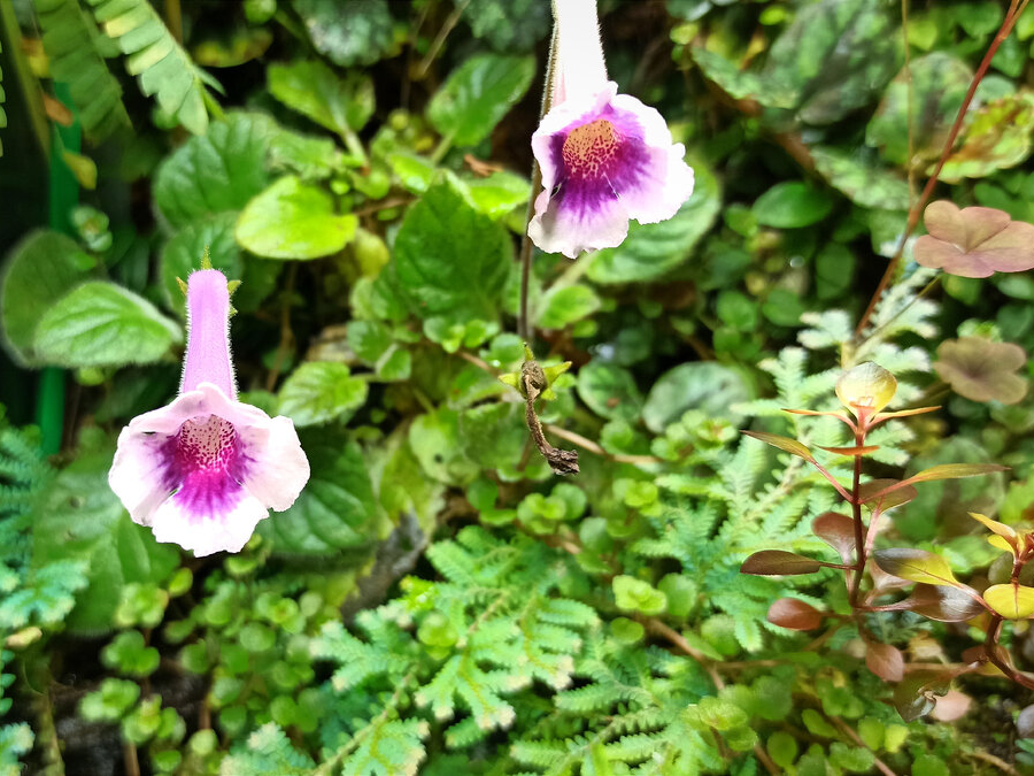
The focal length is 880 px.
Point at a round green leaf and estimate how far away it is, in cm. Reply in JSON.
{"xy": [103, 329], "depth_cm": 12.7}
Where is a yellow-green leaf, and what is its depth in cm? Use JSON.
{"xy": [955, 471], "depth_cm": 8.8}
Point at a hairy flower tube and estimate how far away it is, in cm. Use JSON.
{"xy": [208, 446], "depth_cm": 10.4}
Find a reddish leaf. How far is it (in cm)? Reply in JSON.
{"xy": [977, 241], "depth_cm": 10.8}
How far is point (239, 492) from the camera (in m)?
0.100
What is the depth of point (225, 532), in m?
0.099
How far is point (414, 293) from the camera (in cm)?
13.0
